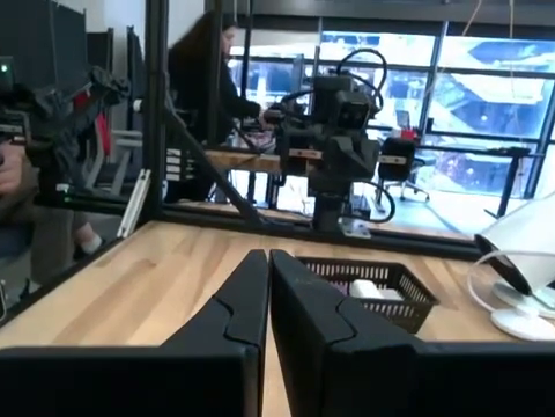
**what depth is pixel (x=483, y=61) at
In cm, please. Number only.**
403.6

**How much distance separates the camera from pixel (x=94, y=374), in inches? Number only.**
1.3

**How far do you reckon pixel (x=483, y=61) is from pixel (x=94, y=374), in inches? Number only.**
187.8

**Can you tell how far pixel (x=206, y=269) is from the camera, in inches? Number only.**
22.8

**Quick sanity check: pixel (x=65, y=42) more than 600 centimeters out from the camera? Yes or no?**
no

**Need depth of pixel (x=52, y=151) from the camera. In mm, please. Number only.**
745

